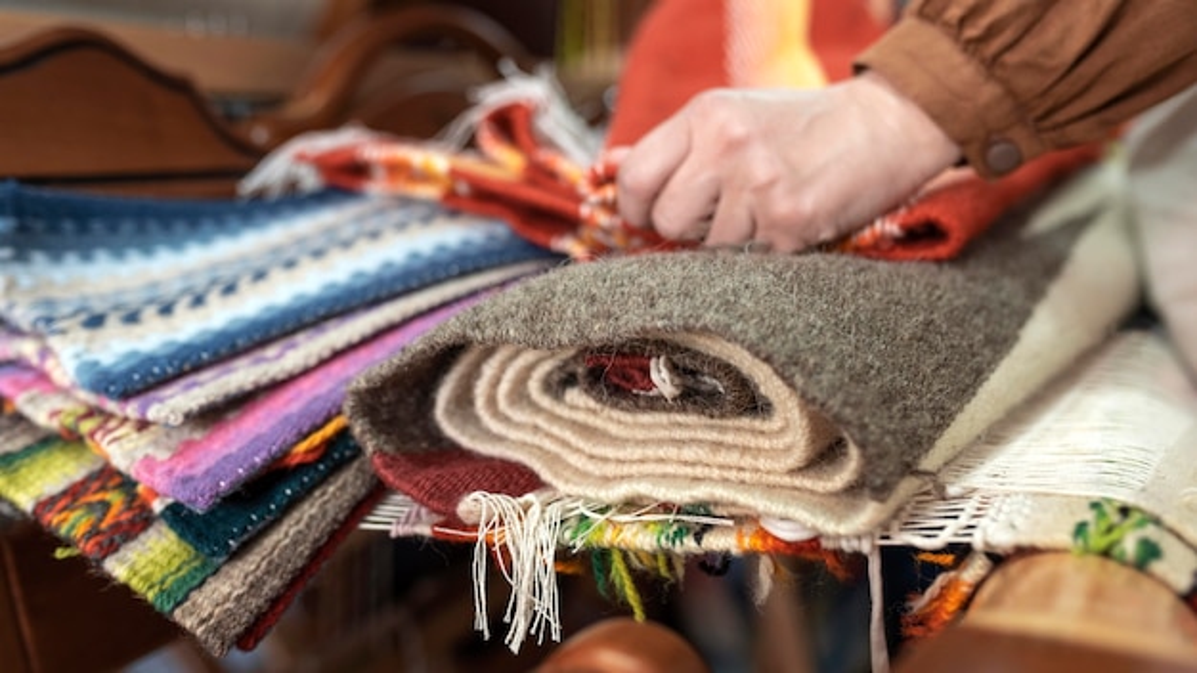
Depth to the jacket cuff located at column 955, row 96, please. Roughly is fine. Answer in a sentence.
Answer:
Measured from the camera, the jacket cuff located at column 955, row 96 is 602 mm away.
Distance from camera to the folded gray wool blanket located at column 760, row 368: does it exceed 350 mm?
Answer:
yes
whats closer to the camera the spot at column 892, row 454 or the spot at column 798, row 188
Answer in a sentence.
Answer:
Of the spot at column 892, row 454 and the spot at column 798, row 188, the lower depth value goes to the spot at column 892, row 454.
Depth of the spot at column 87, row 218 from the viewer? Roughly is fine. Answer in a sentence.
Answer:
From the viewpoint of this photo, the spot at column 87, row 218 is 760 mm away.
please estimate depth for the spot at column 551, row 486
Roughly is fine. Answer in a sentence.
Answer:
In camera coordinates, the spot at column 551, row 486 has a depth of 561 mm.
